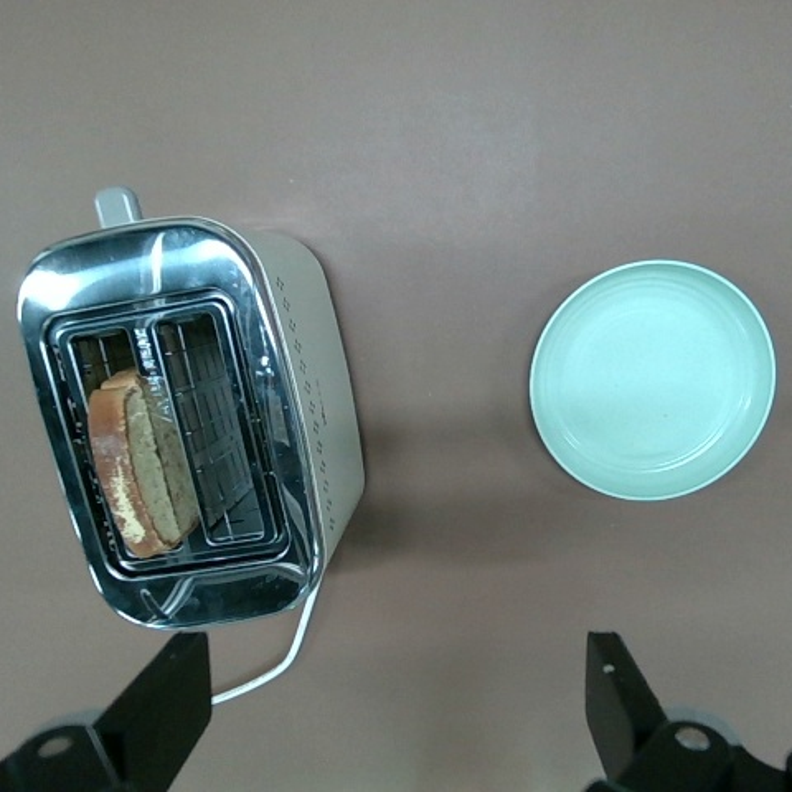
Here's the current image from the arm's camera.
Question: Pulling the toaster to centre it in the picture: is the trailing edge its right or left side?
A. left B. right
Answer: A. left

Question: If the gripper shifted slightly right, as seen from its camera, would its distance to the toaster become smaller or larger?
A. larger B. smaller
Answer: A. larger

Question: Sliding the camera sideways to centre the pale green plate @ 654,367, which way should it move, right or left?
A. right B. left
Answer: A. right

